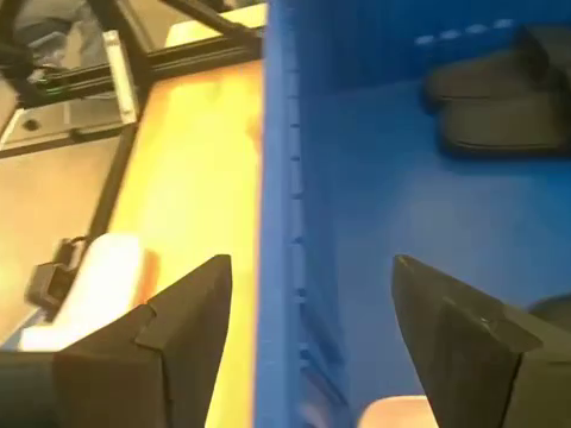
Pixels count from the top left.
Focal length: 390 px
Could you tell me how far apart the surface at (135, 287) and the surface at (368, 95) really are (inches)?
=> 15.2
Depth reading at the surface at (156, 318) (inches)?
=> 2.7
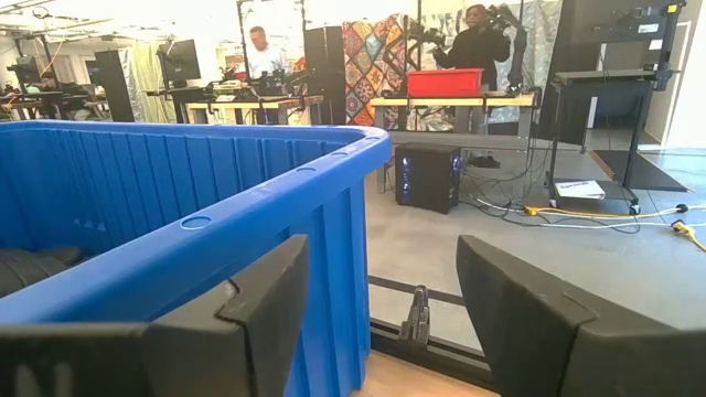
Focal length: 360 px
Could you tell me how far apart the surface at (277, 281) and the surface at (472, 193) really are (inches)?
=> 117.1
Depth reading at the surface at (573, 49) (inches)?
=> 99.0
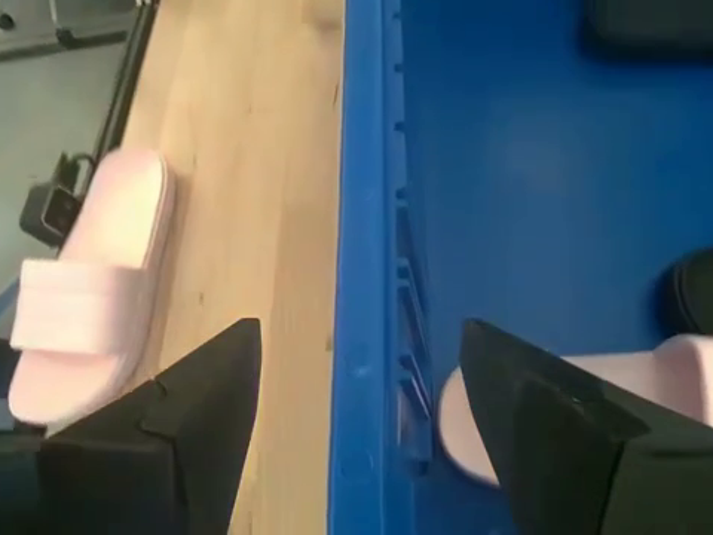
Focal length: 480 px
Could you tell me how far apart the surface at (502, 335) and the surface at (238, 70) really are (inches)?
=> 19.0
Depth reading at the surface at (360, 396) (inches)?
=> 5.8
